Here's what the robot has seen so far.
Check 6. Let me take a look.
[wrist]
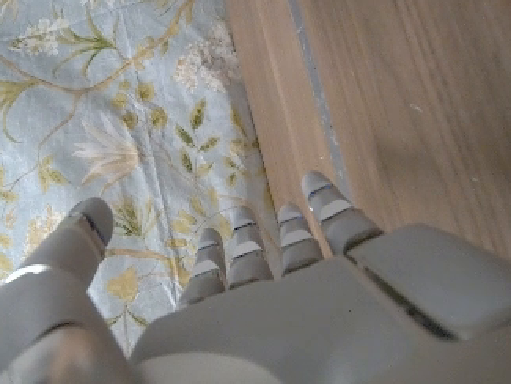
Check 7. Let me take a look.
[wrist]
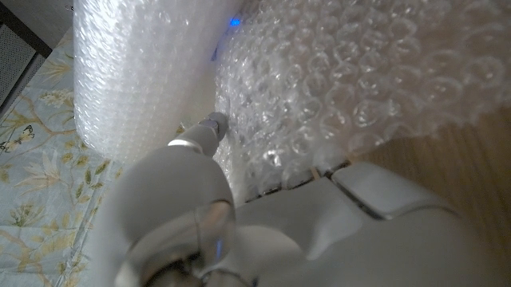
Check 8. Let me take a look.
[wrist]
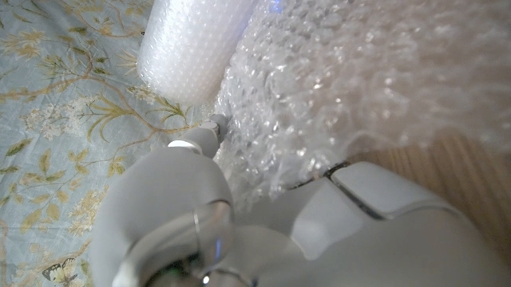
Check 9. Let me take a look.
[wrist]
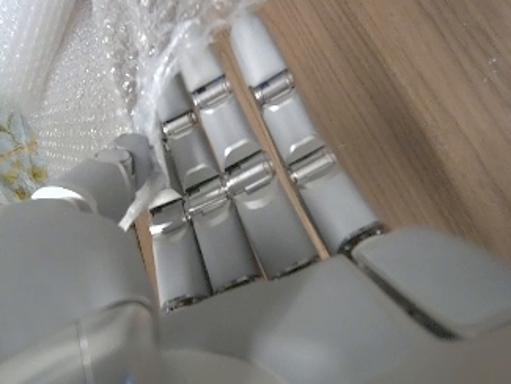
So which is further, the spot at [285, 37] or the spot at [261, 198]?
Out of the spot at [285, 37] and the spot at [261, 198], the one further from the camera is the spot at [285, 37].
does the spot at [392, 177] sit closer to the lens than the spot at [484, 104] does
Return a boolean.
false
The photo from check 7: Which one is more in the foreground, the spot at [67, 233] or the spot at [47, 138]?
Of the spot at [67, 233] and the spot at [47, 138], the camera is closer to the spot at [67, 233].
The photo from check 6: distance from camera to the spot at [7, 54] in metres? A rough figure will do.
The spot at [7, 54] sits 0.54 m from the camera.
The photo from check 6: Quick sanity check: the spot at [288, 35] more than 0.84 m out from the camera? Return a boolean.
false
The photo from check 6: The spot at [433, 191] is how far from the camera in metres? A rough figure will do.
The range from the camera to the spot at [433, 191] is 0.19 m.
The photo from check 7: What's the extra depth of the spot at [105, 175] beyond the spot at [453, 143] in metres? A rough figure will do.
The depth of the spot at [105, 175] exceeds that of the spot at [453, 143] by 0.38 m.
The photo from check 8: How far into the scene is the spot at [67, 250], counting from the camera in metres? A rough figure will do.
Measured from the camera, the spot at [67, 250] is 0.35 m away.
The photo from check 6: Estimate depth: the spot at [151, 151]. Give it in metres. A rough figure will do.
The range from the camera to the spot at [151, 151] is 0.52 m.
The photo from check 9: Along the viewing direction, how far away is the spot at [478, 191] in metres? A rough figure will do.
Relative to the camera, the spot at [478, 191] sits at a depth of 0.25 m.
